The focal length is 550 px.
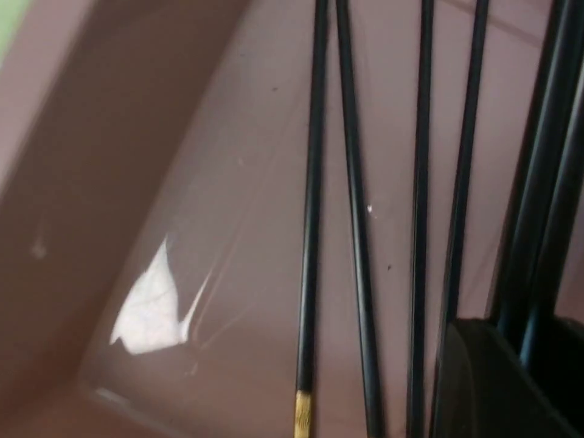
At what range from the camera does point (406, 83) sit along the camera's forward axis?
0.23m

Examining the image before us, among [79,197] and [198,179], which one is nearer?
[79,197]

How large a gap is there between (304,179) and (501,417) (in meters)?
0.16

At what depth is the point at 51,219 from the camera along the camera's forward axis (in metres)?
0.16

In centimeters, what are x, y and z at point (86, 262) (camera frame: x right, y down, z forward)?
(-7.2, 1.5, 19.3)

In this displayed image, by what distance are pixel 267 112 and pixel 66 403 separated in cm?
14.1

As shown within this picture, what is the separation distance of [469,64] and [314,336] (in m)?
0.13

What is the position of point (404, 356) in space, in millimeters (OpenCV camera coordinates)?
(49, 60, 237)

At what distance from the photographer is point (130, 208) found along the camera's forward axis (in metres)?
0.21

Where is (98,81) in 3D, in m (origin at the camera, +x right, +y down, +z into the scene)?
(-0.053, -0.038, 0.153)

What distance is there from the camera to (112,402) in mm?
228

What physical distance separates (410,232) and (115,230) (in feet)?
0.40

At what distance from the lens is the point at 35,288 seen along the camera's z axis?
17.0 centimetres

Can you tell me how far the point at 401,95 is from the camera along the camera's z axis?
23.5 cm

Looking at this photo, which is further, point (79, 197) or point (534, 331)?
point (79, 197)

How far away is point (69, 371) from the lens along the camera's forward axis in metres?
0.22

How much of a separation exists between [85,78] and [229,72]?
0.09 m

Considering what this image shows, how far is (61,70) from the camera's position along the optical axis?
0.14 meters

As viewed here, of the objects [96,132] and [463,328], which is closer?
[463,328]

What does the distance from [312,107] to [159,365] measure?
127mm

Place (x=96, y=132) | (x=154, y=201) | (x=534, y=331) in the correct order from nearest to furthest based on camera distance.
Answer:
(x=534, y=331), (x=96, y=132), (x=154, y=201)

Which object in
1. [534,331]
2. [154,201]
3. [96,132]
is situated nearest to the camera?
[534,331]

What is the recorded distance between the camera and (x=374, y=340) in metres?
0.23
